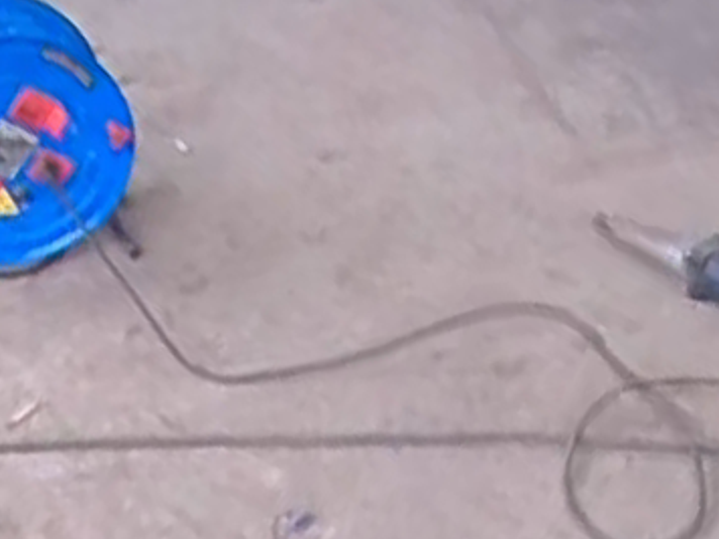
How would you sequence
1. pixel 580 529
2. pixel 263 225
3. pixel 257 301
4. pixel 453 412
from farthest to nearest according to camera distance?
pixel 263 225
pixel 257 301
pixel 453 412
pixel 580 529

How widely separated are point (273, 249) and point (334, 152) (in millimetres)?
269

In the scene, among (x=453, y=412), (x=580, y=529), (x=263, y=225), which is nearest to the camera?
(x=580, y=529)

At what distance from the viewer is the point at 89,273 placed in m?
1.717

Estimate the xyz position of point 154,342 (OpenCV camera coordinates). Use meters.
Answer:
(-0.237, 0.084, 1.588)

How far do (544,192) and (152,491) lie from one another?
0.680 metres

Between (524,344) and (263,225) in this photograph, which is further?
(263,225)

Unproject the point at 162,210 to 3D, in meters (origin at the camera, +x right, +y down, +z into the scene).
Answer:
(-0.270, -0.081, 1.875)

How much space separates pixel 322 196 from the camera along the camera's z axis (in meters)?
1.837

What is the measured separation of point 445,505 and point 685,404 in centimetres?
27.7

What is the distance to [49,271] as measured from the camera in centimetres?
174.4

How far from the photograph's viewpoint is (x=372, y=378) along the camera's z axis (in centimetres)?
148.6

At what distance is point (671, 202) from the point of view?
5.528 feet

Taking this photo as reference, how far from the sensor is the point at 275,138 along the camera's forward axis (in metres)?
2.024

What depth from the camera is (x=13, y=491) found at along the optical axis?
1394mm

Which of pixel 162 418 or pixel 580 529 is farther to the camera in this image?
pixel 162 418

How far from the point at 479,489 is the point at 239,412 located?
0.992 ft

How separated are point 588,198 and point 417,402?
0.437 metres

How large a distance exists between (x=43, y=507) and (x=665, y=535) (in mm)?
611

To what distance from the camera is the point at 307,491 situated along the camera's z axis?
133.0 centimetres

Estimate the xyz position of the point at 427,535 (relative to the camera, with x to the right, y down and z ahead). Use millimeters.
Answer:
(63, 247, 1251)

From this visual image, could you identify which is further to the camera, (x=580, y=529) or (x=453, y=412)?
(x=453, y=412)

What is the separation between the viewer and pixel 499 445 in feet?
4.419
